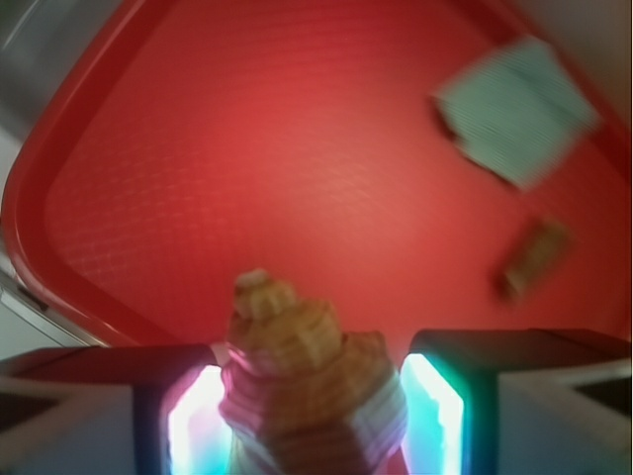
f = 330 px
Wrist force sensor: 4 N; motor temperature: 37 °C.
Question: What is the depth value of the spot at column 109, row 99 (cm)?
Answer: 18.2

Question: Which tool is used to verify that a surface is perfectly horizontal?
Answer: A spirit level.

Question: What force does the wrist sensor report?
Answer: 4 N.

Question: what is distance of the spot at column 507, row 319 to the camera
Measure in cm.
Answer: 21.7

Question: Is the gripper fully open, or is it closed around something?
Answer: Closed around an object.

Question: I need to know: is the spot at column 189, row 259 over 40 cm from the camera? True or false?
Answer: false

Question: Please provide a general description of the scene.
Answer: A gripper holds a golden-tan, ridged, spiral-shaped object resembling a shell above a red tray. A pale green, roughly square item and a small brown item lie on the right side of the tray. Bright light is visible on the inner sides of the gripper's fingers.

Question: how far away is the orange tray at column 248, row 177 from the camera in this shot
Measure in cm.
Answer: 19.3

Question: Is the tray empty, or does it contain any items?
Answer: The tray is not empty, as it contains a pale green item and a small brown item.

